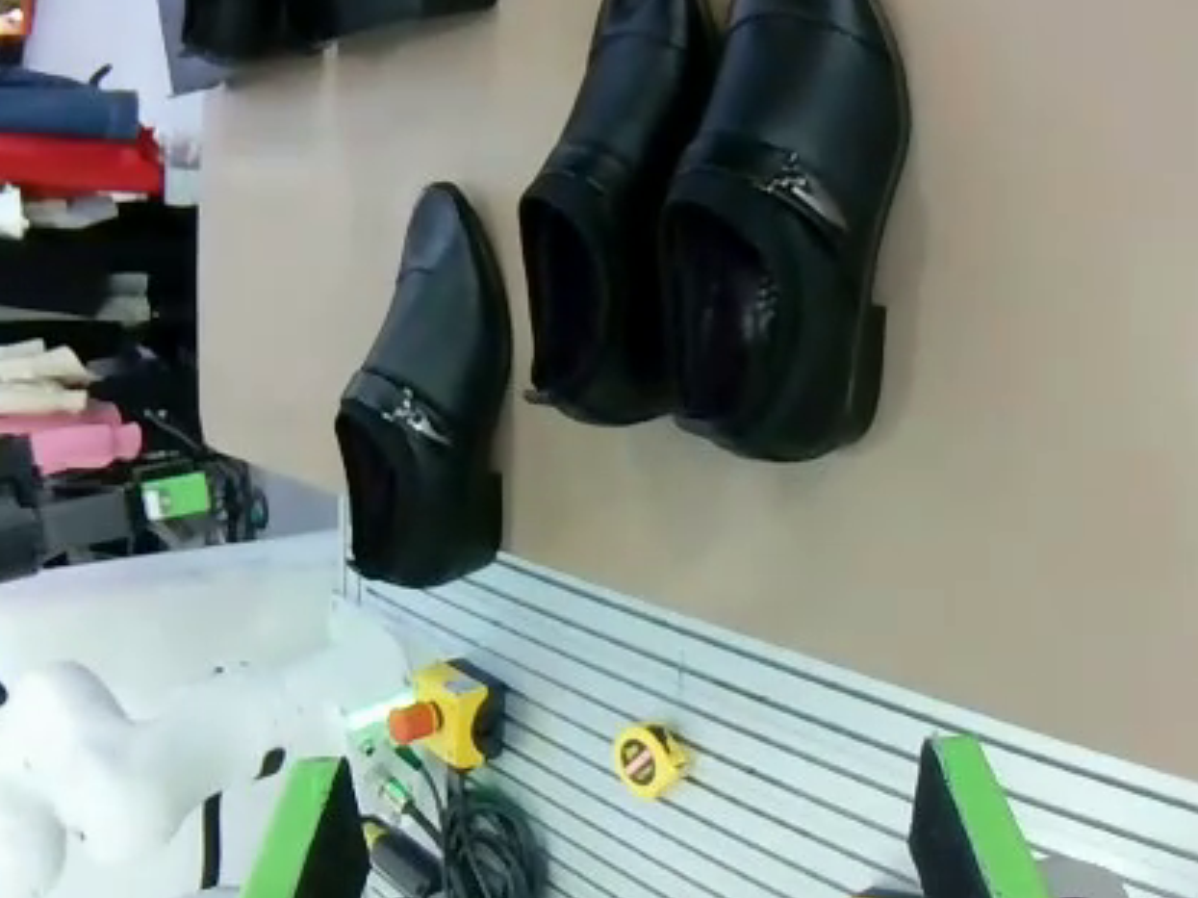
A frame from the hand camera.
(1) Is the glossy black leather dress shoe seen at (420, 414)'s width under 8 cm? True or false?
Solution: False
(2) What is the longest dimension of the glossy black leather dress shoe seen at (420, 414) in centimeters? Just the number.
Solution: 27.1
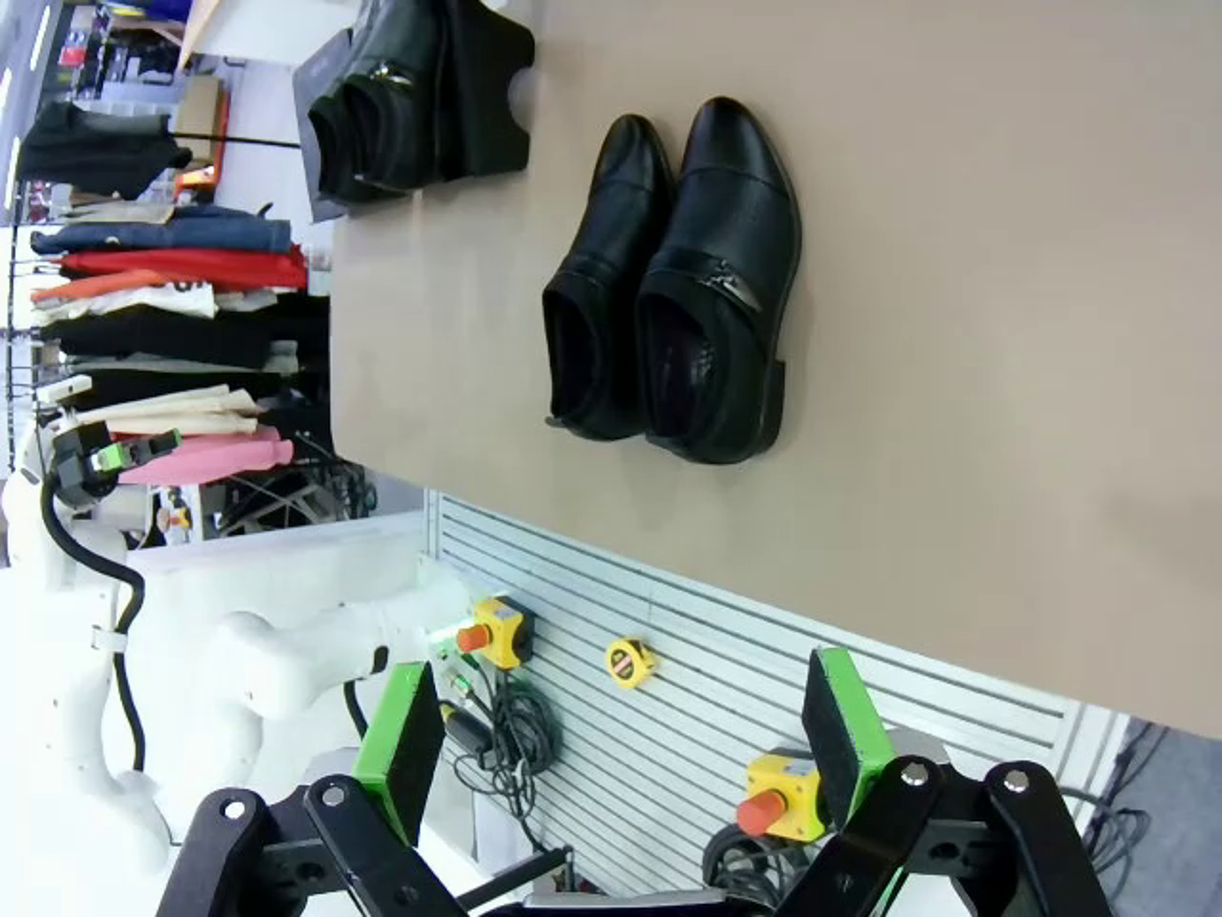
(3) Is the glossy black shoe seen at (718, 277)'s width under 23 cm? True or false?
Solution: True
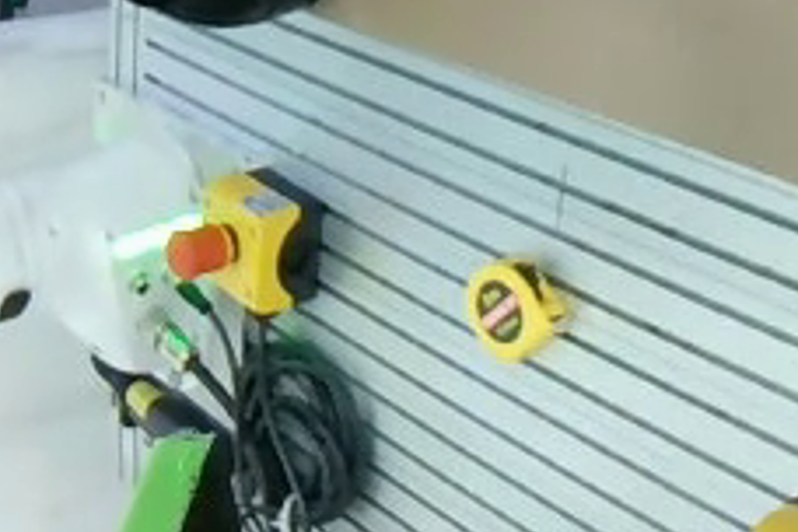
(4) Is the tape measure's width under 3 cm? True or false?
Solution: False
